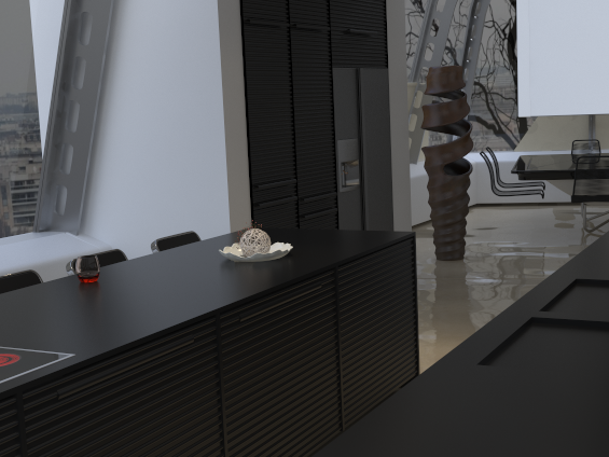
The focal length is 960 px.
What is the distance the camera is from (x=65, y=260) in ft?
20.3

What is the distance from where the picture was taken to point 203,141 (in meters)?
6.09

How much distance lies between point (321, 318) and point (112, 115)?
116 inches

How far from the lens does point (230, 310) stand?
3.42 meters

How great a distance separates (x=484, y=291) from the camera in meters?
7.56

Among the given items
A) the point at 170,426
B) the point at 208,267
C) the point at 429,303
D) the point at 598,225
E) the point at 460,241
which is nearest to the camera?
the point at 170,426

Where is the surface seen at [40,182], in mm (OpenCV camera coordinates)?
(-1805, -313, 6586)

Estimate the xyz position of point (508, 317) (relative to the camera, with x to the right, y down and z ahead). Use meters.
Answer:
(0.64, 0.28, 3.00)

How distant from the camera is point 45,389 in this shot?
102 inches

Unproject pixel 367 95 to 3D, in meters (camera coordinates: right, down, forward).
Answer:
(0.51, -1.08, 7.74)

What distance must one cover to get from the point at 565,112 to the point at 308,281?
102 inches

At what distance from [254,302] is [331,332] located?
2.27 ft

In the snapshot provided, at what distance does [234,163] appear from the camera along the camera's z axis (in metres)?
6.10

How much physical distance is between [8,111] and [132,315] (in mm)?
3282

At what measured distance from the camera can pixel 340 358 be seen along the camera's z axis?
422 cm

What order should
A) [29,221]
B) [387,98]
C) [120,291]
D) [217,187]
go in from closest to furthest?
[120,291], [217,187], [29,221], [387,98]

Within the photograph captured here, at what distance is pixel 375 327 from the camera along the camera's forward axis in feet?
15.1

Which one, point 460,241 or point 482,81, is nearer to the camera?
point 460,241

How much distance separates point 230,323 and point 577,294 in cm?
124

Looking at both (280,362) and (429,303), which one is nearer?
(280,362)

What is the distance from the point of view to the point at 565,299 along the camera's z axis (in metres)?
3.30

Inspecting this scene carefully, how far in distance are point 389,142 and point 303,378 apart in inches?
176

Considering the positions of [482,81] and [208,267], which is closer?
[208,267]
